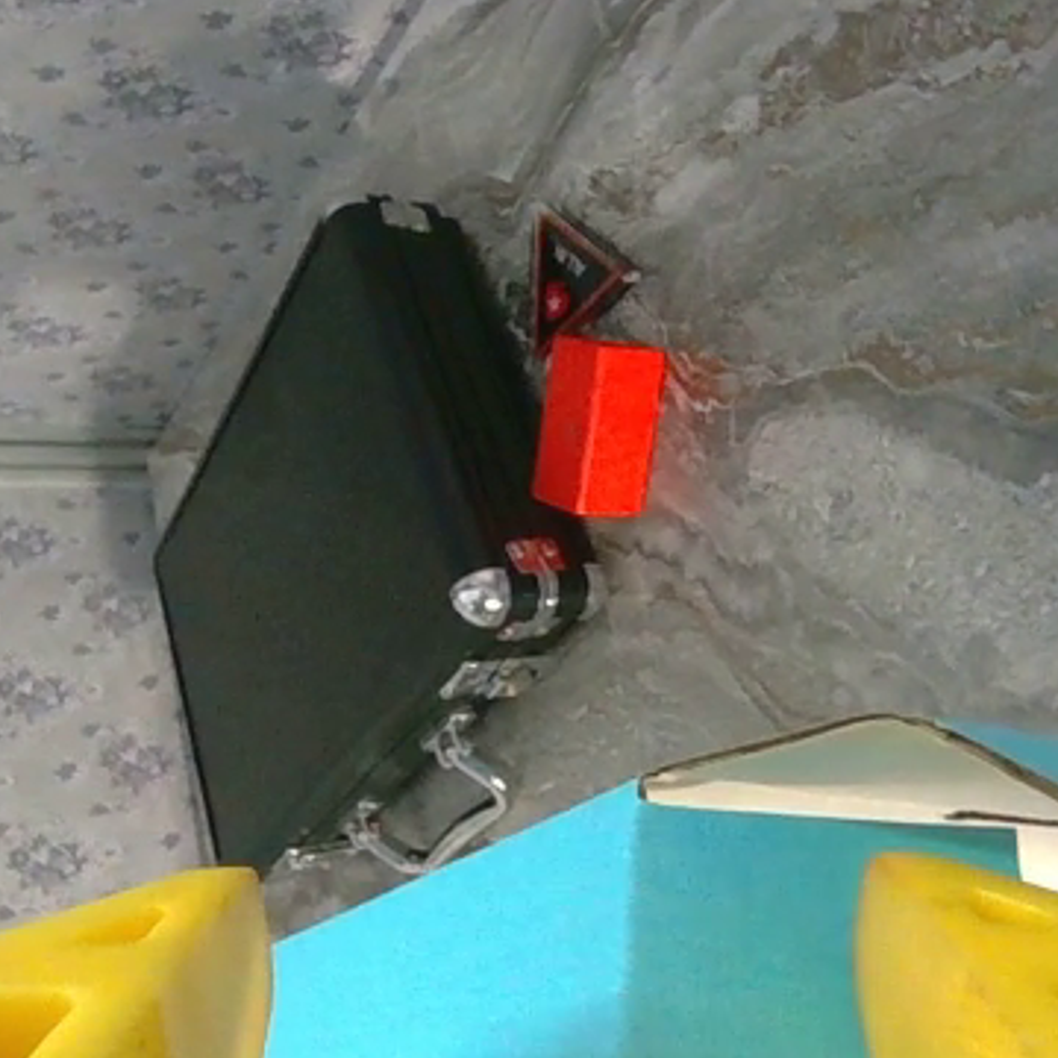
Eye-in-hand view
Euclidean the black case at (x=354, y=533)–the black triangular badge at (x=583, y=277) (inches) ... 5.4
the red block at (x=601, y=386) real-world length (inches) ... 2.4
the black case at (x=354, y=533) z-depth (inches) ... 18.2
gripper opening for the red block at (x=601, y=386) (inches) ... 1.6
